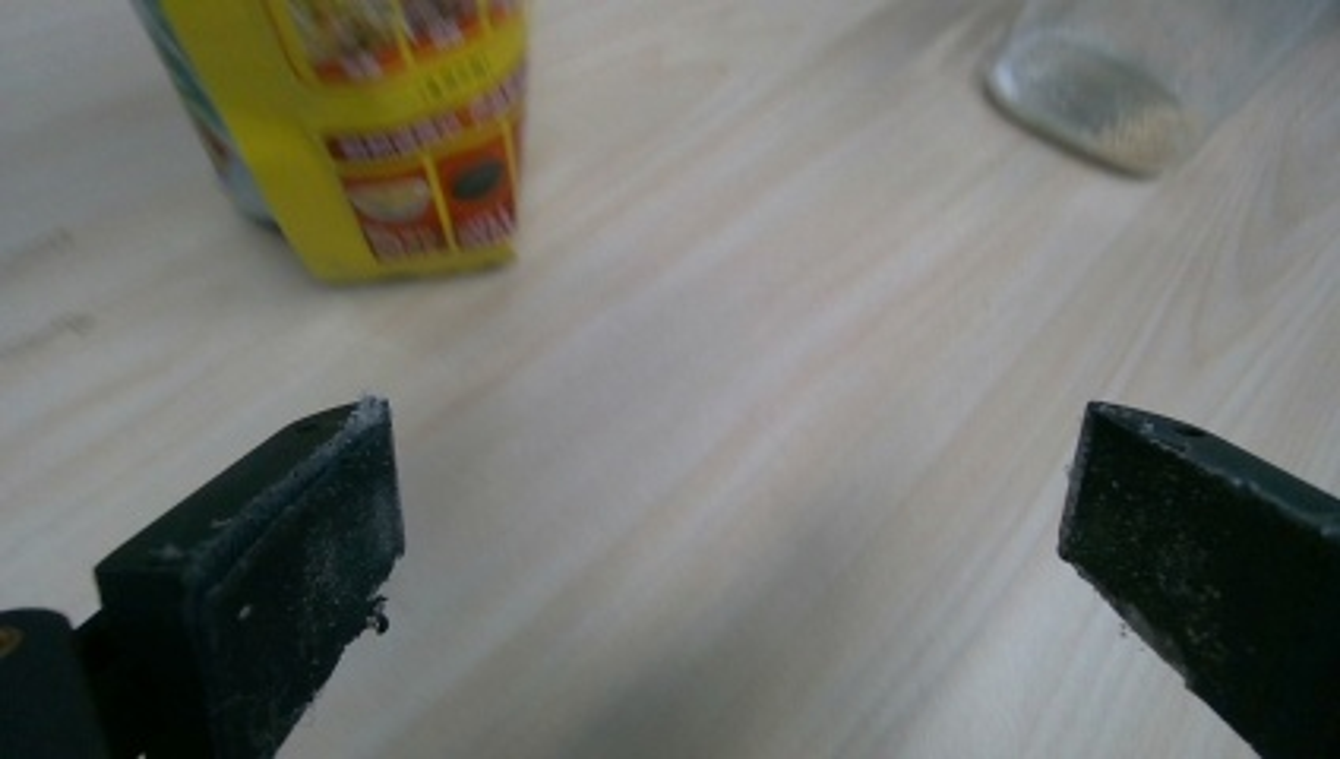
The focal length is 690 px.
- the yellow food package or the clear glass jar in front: the yellow food package
